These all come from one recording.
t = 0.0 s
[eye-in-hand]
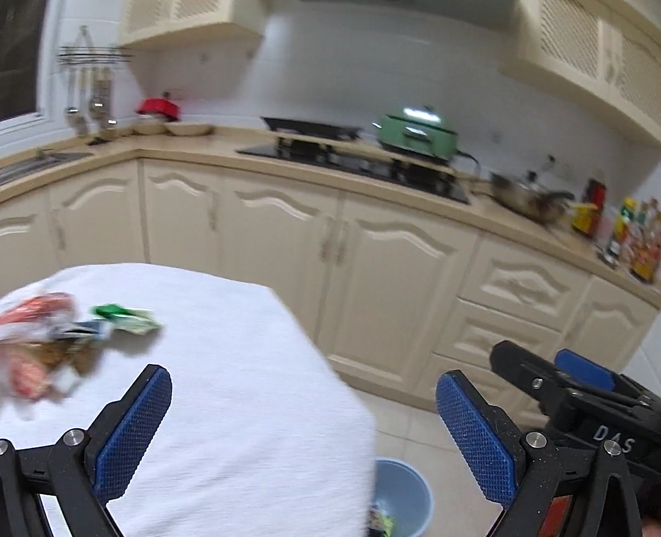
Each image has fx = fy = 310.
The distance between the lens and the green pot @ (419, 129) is 95.3 centimetres.
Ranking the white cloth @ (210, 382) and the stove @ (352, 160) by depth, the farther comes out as the stove.
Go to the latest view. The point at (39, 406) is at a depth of 21.6 centimetres.
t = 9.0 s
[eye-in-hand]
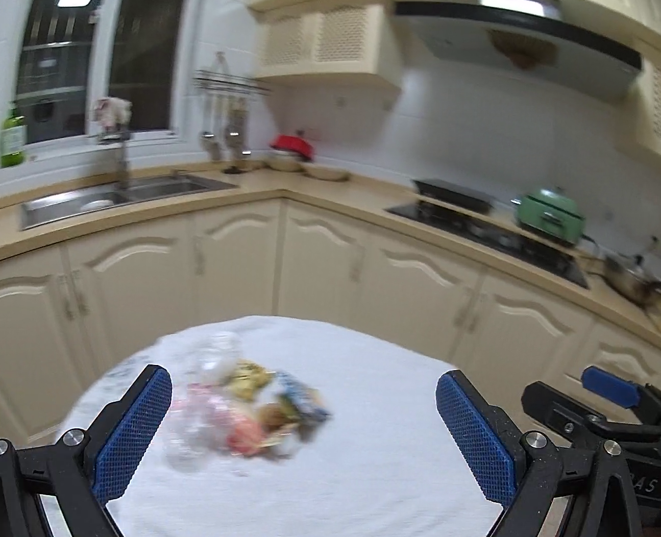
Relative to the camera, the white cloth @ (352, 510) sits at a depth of 26.1 centimetres.
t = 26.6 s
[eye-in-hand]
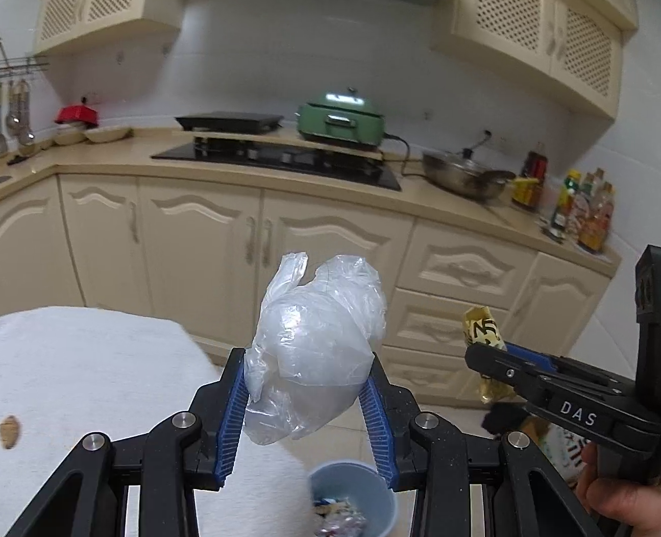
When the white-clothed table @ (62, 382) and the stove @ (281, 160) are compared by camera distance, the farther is the stove.
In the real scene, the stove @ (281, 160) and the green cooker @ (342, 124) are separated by 22.2 centimetres, point to point.
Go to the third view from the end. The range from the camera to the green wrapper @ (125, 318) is 34.0 centimetres.
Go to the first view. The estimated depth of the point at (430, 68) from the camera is 123.4 centimetres.
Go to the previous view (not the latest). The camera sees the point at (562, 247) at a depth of 100.0 centimetres.
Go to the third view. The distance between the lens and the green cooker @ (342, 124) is 88.8 centimetres.
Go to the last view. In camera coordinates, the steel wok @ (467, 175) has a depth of 101.8 centimetres.
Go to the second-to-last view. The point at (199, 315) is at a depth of 121.0 centimetres.
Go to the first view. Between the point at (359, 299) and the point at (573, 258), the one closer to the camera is the point at (573, 258).
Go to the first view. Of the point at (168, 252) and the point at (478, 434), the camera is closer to the point at (478, 434).
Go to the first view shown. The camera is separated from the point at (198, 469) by 22.1 centimetres.
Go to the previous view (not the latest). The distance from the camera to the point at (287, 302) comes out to 157.7 centimetres.
